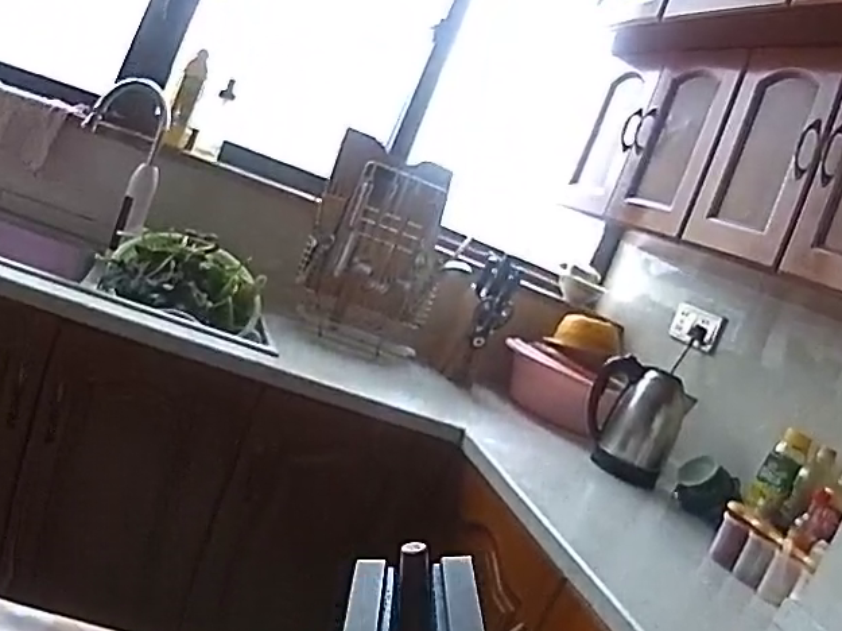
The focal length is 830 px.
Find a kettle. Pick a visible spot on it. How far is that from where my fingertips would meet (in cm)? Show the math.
Where the fingertips would meet: pixel (401, 587), depth ≈ 13.1 cm
Kettle: pixel (641, 425), depth ≈ 157.8 cm
Forward = object depth - fingertip depth = 157.8 - 13.1 = 144.7 cm
Right of the fingertips ≈ 46.6 cm
Down from the fingertips ≈ 7.3 cm
Straight-line distance = √(forward² + right² + down²) = √(144.7² + 46.6² + 7.3²) = 152.2 cm
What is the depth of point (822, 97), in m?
1.216
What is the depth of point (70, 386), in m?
1.277
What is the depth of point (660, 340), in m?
1.925
